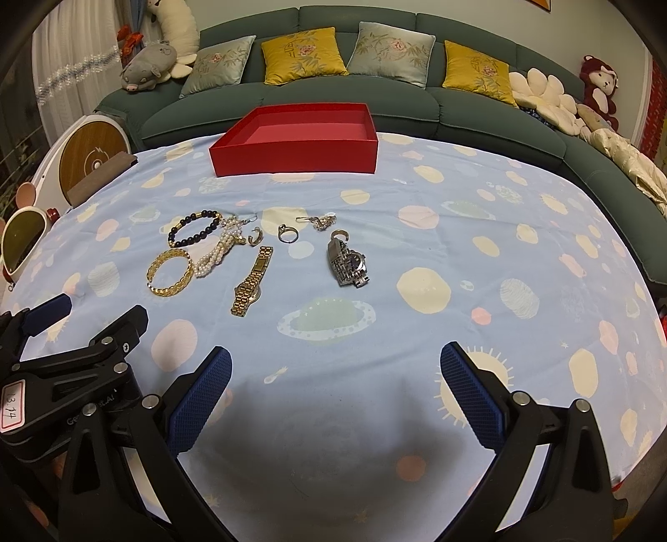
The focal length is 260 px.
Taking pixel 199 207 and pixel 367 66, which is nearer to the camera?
pixel 199 207

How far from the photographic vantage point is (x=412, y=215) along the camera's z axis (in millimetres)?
275

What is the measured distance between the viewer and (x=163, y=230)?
10.57 inches

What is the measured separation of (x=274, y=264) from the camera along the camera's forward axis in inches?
9.06

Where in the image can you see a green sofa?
(480,104)

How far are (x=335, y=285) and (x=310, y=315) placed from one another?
35mm

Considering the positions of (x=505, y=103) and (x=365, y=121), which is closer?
(x=365, y=121)

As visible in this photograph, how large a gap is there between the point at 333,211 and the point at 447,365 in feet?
0.701

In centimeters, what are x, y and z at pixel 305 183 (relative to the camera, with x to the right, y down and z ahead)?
(-3.6, -11.3, 32.0)

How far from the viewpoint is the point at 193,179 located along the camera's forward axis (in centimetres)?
35.0

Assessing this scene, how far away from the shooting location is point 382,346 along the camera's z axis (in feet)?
0.581

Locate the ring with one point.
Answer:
[288,234]

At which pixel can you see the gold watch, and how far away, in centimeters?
[252, 279], 21.6 centimeters

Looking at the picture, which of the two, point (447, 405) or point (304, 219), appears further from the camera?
point (304, 219)

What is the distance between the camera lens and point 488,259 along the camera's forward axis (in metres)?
0.231

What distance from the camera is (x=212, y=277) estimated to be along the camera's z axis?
221 mm

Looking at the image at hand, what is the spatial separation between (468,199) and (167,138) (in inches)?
50.39

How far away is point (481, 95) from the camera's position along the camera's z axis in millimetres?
879

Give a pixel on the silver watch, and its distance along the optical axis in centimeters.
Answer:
(348, 262), 21.8 centimeters

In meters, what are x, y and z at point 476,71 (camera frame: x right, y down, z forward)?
(0.737, -1.027, 0.862)

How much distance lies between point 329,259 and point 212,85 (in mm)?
1425
